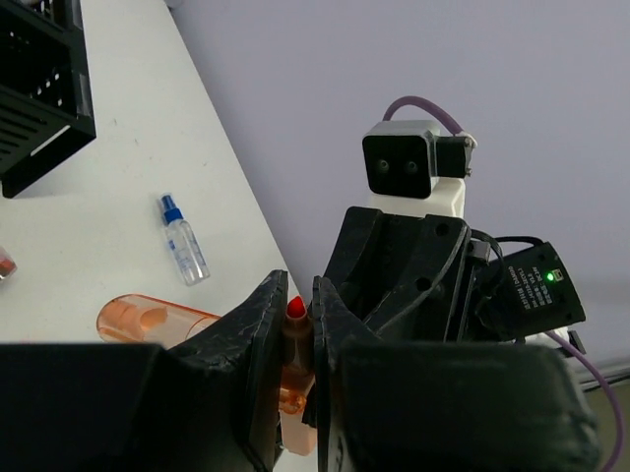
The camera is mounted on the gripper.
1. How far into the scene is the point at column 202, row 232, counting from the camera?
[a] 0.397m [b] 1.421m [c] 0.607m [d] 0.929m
c
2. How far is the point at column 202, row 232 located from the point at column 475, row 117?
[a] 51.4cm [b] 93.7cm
a
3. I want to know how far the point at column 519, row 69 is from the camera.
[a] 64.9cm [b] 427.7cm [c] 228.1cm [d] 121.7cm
a
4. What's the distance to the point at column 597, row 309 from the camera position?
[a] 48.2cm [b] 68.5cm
b
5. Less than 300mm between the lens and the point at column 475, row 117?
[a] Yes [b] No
b
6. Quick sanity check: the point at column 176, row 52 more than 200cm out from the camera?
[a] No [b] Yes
a
